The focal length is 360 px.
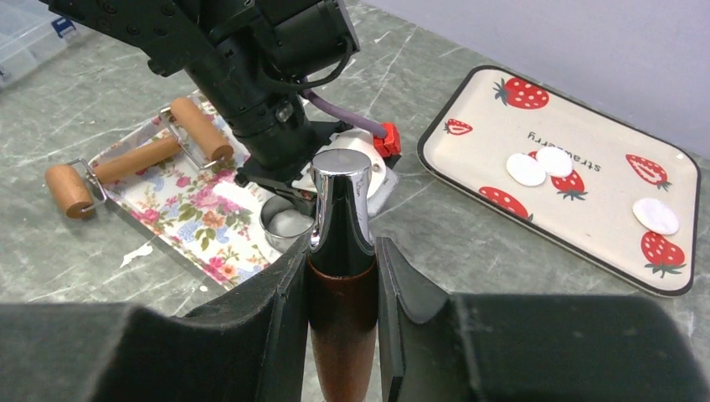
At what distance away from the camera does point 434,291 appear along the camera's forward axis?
0.086 metres

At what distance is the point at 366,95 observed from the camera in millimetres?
545

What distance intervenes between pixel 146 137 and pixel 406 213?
0.339 m

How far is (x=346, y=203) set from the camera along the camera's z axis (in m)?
0.100

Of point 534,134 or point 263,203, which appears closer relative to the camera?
point 263,203

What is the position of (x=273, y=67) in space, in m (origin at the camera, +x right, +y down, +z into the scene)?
(-0.061, -0.090, 0.249)

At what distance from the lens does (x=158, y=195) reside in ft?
1.354

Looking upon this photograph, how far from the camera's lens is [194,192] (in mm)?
420

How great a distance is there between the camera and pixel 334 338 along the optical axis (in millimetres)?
128

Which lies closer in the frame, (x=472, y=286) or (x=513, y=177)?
(x=472, y=286)

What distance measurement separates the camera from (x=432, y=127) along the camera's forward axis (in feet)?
1.641

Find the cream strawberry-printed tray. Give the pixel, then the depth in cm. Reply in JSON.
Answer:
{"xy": [586, 221], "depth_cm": 45.5}

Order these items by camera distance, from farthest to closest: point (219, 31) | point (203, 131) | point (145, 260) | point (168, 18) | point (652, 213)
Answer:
point (652, 213), point (203, 131), point (145, 260), point (219, 31), point (168, 18)

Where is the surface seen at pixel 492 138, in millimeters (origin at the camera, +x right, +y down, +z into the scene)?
(188, -87, 518)

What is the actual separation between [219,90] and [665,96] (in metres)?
0.625

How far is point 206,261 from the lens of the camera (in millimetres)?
377

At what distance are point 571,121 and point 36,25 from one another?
0.780 metres

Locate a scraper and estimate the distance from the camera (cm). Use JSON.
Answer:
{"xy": [339, 209], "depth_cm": 10.1}

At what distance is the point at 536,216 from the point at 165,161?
46.2cm
